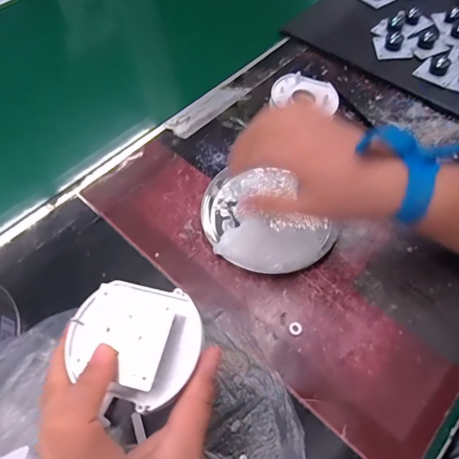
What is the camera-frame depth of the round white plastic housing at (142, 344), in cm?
19.6
